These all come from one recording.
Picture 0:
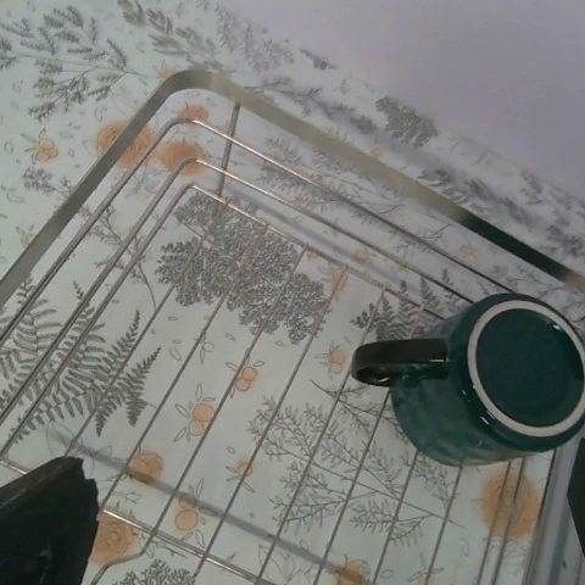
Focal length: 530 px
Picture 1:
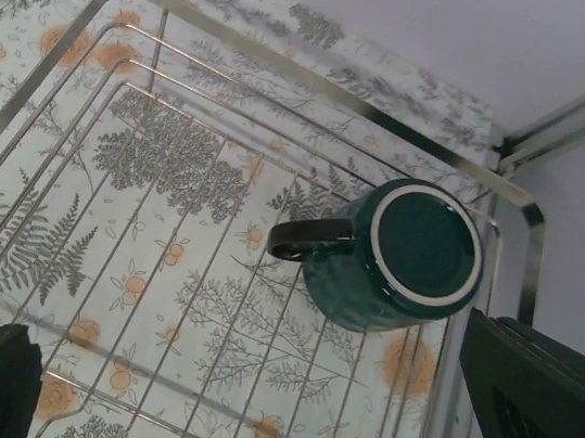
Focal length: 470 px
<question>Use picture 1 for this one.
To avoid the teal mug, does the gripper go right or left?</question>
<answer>left</answer>
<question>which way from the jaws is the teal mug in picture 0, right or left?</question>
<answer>right</answer>
